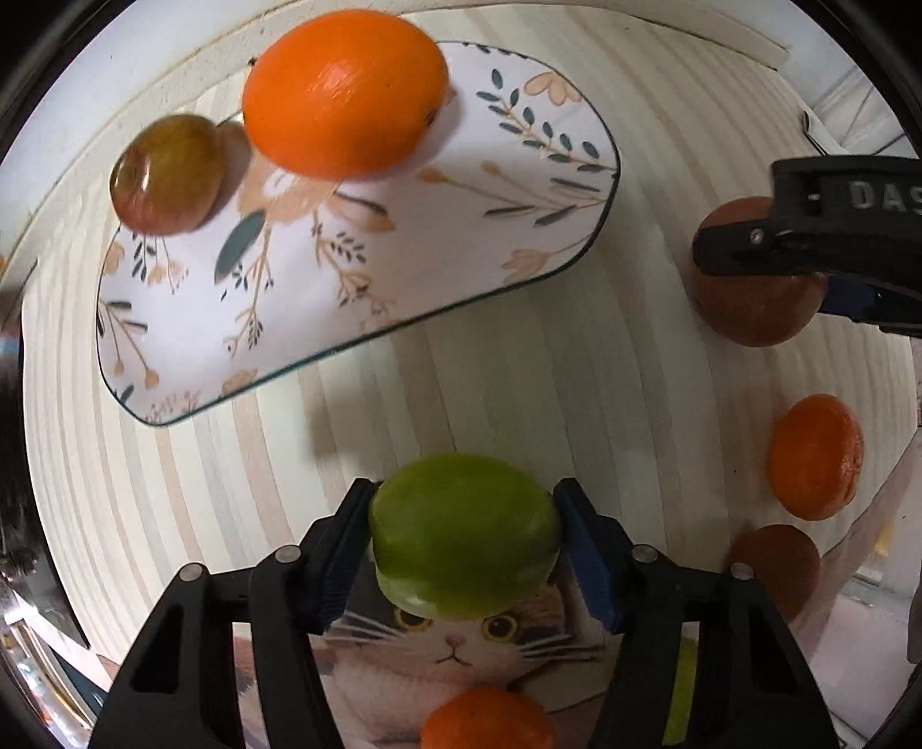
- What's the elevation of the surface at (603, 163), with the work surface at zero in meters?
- 0.026m
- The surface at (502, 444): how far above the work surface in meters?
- 0.000m
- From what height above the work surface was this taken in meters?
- 0.136m
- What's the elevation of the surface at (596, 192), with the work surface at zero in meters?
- 0.025m
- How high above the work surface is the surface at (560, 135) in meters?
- 0.017m
